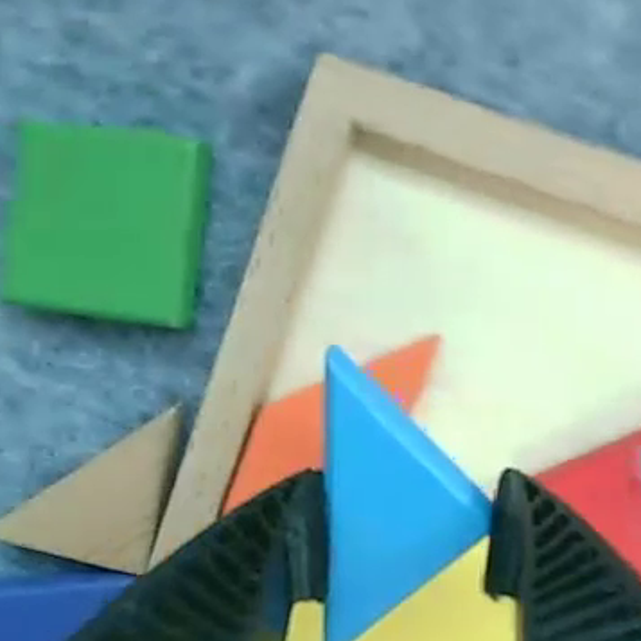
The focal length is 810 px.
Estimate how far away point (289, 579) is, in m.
0.109
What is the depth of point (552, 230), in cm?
14.2
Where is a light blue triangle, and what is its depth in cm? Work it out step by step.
Location: (385, 489)
Opposite edges: (325, 500), (487, 500)
Apparent span = 487 - 325 = 162 px
Actual span ≈ 2.2 cm
Distance = focal length * actual span / apparent span = 810 * 2.2 / 162 = 11.0 cm
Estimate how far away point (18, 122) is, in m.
0.155
